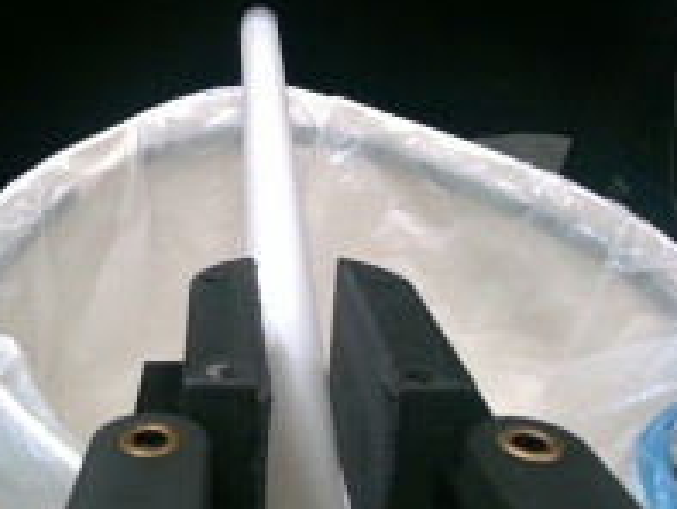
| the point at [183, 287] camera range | 296 mm |
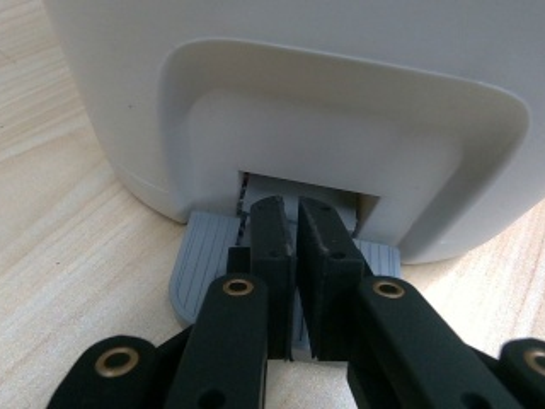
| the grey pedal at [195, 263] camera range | 94 mm |
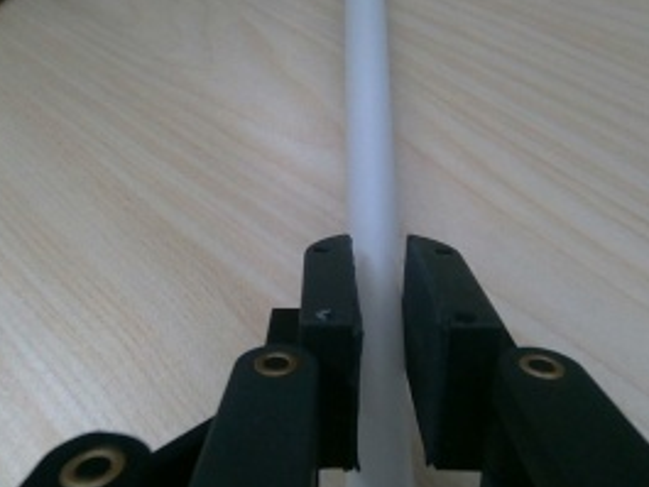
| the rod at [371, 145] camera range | 138 mm |
